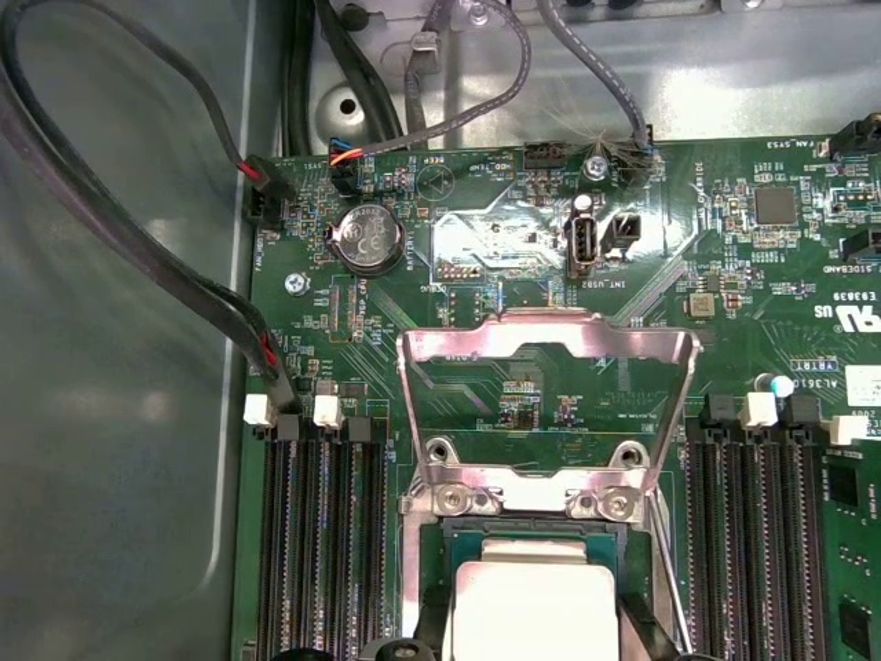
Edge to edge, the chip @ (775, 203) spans 0.5 inches.
